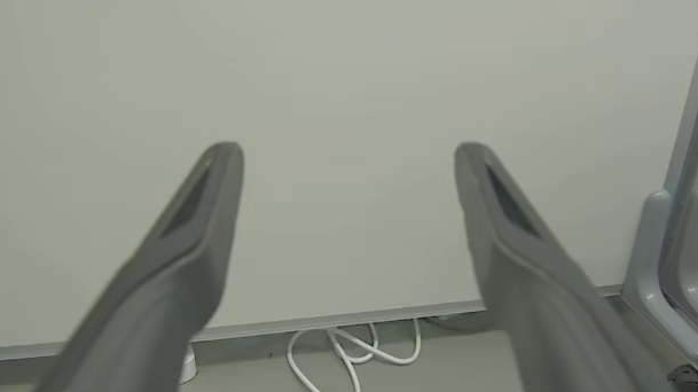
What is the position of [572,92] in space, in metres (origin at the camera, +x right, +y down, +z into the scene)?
(0.290, -0.134, 0.704)

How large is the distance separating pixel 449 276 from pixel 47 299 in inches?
20.71

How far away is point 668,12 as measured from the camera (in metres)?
0.673

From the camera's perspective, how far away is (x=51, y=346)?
75.4 cm

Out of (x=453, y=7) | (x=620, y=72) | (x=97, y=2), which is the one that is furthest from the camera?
(x=620, y=72)

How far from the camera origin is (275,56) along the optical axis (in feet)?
2.028

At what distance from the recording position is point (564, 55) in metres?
0.678

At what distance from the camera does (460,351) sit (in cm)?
86.7

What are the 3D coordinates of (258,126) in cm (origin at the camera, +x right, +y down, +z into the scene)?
(-10.5, -8.2, 65.5)

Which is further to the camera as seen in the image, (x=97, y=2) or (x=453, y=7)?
(x=453, y=7)

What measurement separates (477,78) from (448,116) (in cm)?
5.9

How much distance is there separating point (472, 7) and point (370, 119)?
180 mm

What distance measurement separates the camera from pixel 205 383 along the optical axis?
80.7 cm

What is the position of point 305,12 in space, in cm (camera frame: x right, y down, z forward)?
(-4.8, -20.4, 60.0)

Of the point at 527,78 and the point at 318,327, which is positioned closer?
the point at 527,78

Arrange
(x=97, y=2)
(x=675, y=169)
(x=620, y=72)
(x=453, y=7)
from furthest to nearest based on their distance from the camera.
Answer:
(x=675, y=169)
(x=620, y=72)
(x=453, y=7)
(x=97, y=2)

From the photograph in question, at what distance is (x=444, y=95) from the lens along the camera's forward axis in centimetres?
67.6

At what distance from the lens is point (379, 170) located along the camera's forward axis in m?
0.710

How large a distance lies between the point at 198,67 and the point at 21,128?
0.205 meters

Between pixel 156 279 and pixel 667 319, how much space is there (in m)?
0.916

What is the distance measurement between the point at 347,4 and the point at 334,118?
137mm

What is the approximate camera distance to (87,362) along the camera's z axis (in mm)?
67

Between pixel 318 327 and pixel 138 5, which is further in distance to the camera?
pixel 318 327
